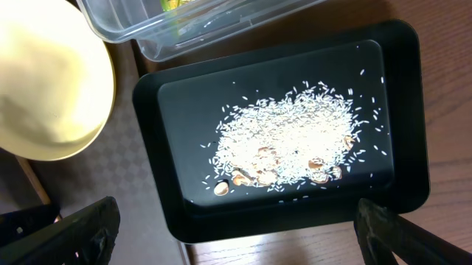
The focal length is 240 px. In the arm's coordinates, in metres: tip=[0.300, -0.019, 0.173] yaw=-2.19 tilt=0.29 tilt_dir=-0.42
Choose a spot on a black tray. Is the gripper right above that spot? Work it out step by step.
Black tray: at (181, 96)
Where the gripper would land: (244, 140)
Gap right in the picture ~ -0.071 m
Gap up in the picture ~ 0.049 m
Picture right, in the arm's axes = (cos(yaw), sin(yaw)) = (cos(-2.19), sin(-2.19)) = (-0.580, -0.814)
Picture up, in the arm's axes = (-sin(yaw), cos(yaw)) = (0.814, -0.580)
Move = gap right * picture right + gap up * picture up = -0.071 * (-0.580, -0.814) + 0.049 * (0.814, -0.580) = (0.081, 0.029) m
New position = tip + move = (0.300, -0.019) + (0.081, 0.029) = (0.381, 0.010) m
Length of the move = sqrt(0.081**2 + 0.029**2) = 0.086 m
Lined up (within 0.02 m)? 0.086 >= 0.02, so no
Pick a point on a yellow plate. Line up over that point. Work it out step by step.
Yellow plate: at (57, 79)
Where the gripper would land: (244, 140)
Gap right in the picture ~ -0.217 m
Gap up in the picture ~ 0.067 m
Picture right, in the arm's axes = (cos(yaw), sin(yaw)) = (cos(-2.19), sin(-2.19)) = (-0.580, -0.814)
Picture up, in the arm's axes = (-sin(yaw), cos(yaw)) = (0.814, -0.580)
Move = gap right * picture right + gap up * picture up = -0.217 * (-0.580, -0.814) + 0.067 * (0.814, -0.580) = (0.180, 0.138) m
New position = tip + move = (0.300, -0.019) + (0.180, 0.138) = (0.480, 0.119) m
Length of the move = sqrt(0.180**2 + 0.138**2) = 0.227 m
Already lined up (within 0.02 m)? 0.227 >= 0.02, so no
